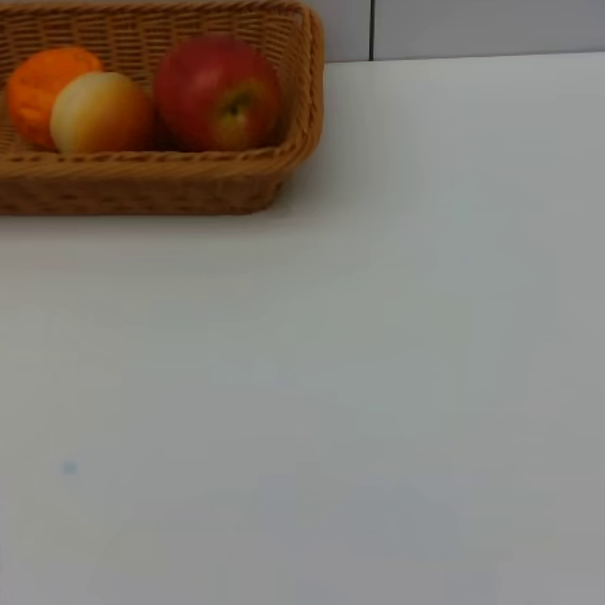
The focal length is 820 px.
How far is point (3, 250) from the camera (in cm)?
53.5
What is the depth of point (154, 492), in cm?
41.4
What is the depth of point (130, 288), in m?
0.509
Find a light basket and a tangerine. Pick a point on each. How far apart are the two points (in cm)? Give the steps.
Light basket: pixel (91, 183), depth ≈ 51.2 cm
Tangerine: pixel (44, 85), depth ≈ 53.9 cm
Offset across the image ≈ 7.7 cm
Depth offset = 53.9 - 51.2 = 2.7 cm
Total distance = √(offset across the image² + depth offset²) = √(7.7² + 2.7²) = 8.2 cm
